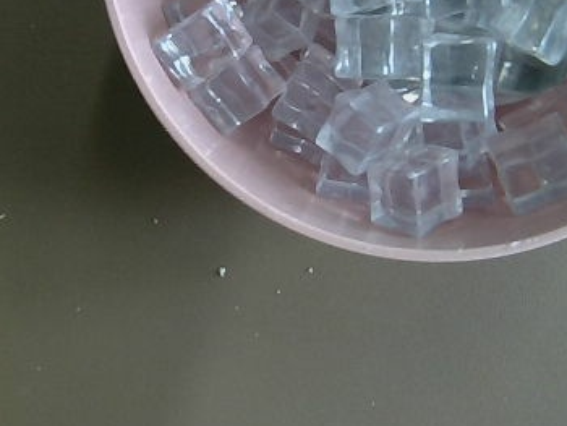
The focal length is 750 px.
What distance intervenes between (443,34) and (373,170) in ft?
0.16

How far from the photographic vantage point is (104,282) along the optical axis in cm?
32.3

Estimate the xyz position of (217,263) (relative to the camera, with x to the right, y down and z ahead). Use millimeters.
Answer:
(-28, 22, 323)

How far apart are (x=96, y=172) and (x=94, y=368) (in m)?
0.09

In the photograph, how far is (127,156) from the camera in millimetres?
320

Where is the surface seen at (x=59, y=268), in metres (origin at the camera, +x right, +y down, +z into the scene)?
(-0.098, 0.024, 0.322)

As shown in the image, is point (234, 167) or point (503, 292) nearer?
point (234, 167)

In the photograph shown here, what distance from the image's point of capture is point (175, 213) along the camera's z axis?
32.1 cm

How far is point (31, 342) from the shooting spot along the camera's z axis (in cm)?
32.3

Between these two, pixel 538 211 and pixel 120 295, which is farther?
pixel 120 295

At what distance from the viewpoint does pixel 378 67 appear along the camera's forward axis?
0.24 m

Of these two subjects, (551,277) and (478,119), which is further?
(551,277)

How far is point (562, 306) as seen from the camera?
0.33 metres

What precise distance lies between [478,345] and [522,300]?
0.03 meters

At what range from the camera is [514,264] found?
1.066 ft

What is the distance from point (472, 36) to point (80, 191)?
17.6 cm

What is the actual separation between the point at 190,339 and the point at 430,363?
103mm

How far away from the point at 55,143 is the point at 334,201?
131mm

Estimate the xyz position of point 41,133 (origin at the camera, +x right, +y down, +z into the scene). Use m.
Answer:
(-0.106, -0.035, 0.319)

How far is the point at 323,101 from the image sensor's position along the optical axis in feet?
0.84

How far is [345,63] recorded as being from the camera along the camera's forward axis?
24.0 centimetres
